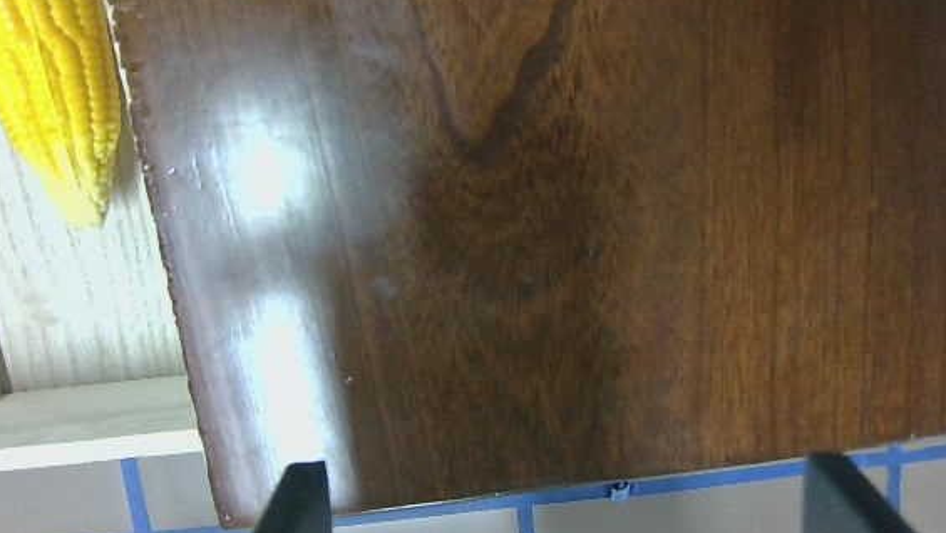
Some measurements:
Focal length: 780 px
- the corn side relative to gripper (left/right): left
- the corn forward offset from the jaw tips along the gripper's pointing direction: 117 mm
